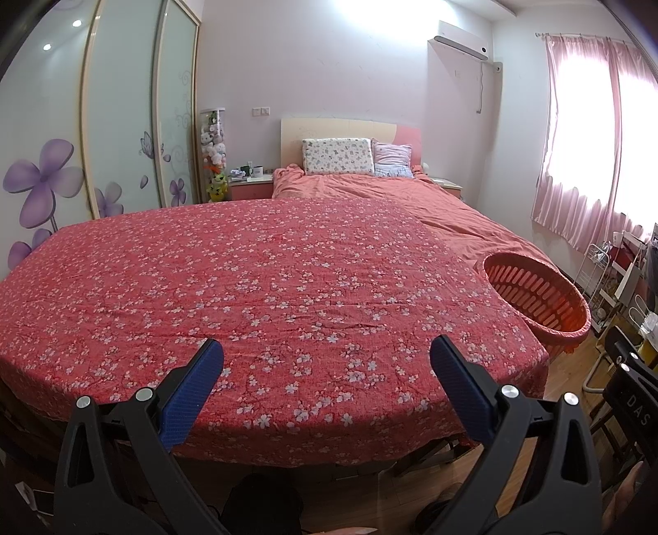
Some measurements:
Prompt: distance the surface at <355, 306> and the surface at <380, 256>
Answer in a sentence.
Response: The 3D distance between the surface at <355, 306> and the surface at <380, 256> comes to 13.5 cm.

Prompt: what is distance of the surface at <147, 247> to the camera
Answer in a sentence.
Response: The estimated depth of the surface at <147, 247> from the camera is 39.5 cm.

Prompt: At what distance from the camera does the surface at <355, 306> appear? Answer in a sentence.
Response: From the look of it, the surface at <355, 306> is 29.3 cm from the camera.

